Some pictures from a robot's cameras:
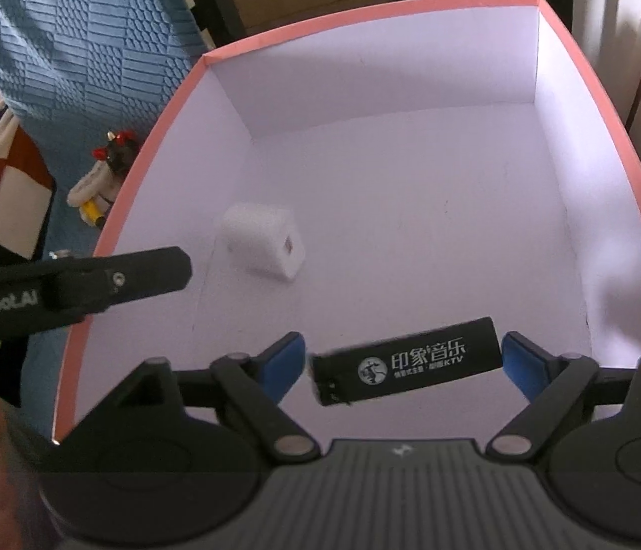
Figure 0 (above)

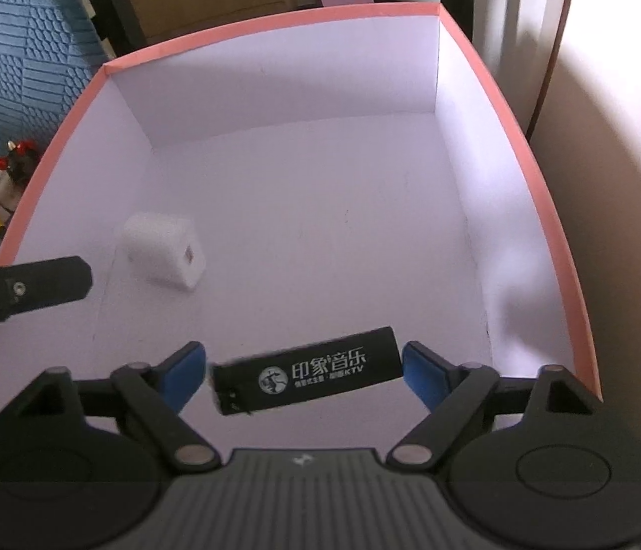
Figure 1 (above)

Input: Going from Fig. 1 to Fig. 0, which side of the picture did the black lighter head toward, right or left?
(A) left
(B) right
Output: (B) right
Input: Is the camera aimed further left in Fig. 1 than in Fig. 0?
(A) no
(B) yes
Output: (A) no
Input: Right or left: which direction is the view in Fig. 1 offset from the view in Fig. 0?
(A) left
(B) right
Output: (B) right
